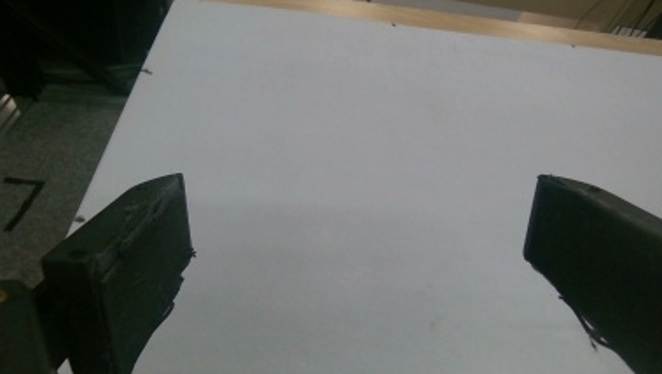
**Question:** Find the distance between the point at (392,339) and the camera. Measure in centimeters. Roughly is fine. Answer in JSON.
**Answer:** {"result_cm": 15}

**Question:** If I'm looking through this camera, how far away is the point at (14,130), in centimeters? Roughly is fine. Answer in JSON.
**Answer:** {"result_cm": 110}

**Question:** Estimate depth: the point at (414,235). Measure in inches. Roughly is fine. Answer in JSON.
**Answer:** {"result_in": 8}

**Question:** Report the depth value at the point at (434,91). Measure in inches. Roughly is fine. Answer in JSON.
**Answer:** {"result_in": 12}

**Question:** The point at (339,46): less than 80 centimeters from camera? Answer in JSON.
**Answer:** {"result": true}

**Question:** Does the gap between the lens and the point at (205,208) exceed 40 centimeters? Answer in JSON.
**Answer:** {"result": false}

